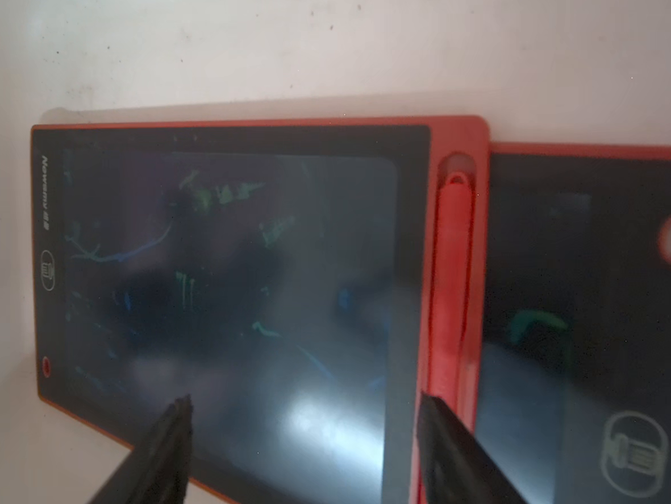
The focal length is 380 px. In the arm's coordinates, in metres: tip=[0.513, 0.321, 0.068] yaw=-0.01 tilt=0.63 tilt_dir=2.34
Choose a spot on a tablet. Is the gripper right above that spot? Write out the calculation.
Tablet: at (234, 250)
Going straight down, the gripper lands at: (356, 360)
Offset right in the image: about -0.050 m
Offset up in the image: about 0.031 m
Image right, in the arm's axes = (cos(yaw), sin(yaw)) = (cos(-0.01), sin(-0.01)) = (1.000, -0.010)
Image up, in the arm's axes = (-sin(yaw), cos(yaw)) = (0.010, 1.000)
Move = offset right * image right + offset up * image up = -0.050 * (1.000, -0.010) + 0.031 * (0.010, 1.000) = (-0.050, 0.032) m
Goal = tip + move = (0.513, 0.321) + (-0.050, 0.032) = (0.463, 0.353) m
Distance to move = sqrt((-0.050)^2 + 0.032^2) = 0.059 m
Lined up (within 0.02 m)? 0.059 >= 0.02, so no
